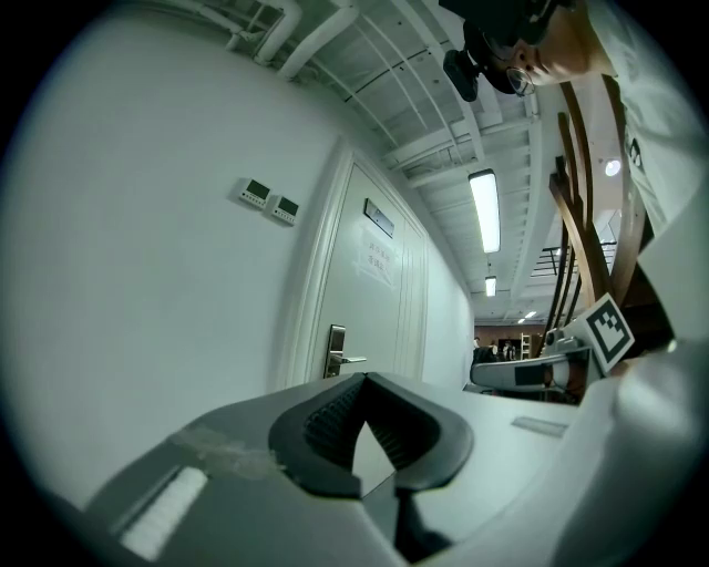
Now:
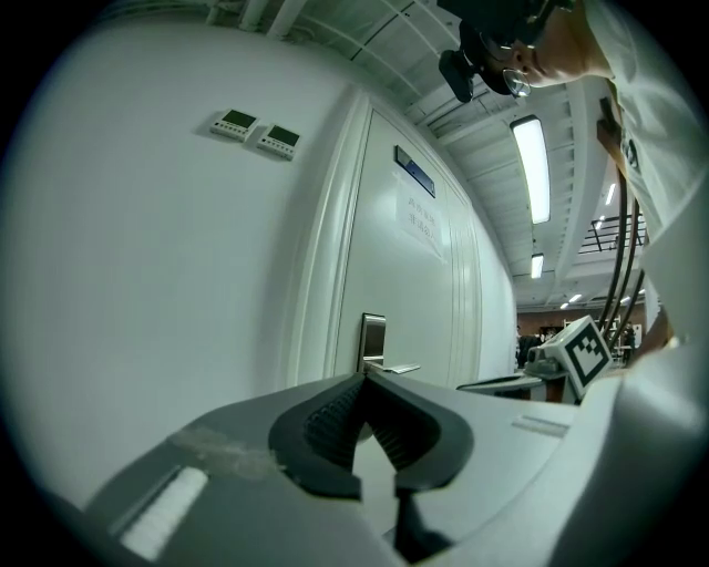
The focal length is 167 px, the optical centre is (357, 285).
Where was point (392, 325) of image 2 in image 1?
[349, 334]
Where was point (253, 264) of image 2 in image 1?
[272, 294]
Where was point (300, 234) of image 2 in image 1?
[297, 276]
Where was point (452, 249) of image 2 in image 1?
[402, 277]
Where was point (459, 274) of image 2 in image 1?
[407, 294]
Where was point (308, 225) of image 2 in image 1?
[302, 272]
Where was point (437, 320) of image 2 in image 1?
[383, 329]
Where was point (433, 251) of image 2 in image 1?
[384, 280]
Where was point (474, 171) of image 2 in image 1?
[437, 206]
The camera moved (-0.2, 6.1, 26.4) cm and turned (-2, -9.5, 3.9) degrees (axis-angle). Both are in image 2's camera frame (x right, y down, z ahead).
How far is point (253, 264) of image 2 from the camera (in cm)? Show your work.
In image 1: (272, 294)
Lens distortion: too large to triangulate
Depth ≈ 25.0 cm
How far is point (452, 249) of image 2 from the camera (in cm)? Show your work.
In image 1: (402, 277)
Lens distortion: too large to triangulate
Depth ≈ 74.6 cm
